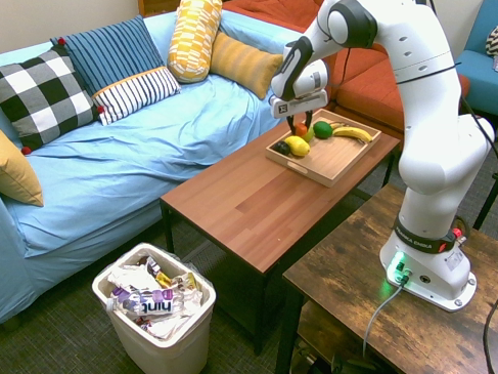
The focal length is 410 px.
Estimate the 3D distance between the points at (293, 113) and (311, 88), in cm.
19.6
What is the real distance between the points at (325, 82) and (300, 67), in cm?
16.6
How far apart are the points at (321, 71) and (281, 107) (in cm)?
21.5
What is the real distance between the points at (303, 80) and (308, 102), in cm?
21.1
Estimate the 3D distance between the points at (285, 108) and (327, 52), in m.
0.355
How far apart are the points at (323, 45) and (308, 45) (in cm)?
3.9
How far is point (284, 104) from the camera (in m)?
1.366
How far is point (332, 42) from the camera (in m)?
1.011
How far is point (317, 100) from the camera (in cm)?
138.8
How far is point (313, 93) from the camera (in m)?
1.354
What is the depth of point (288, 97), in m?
1.191
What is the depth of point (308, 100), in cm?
138.2
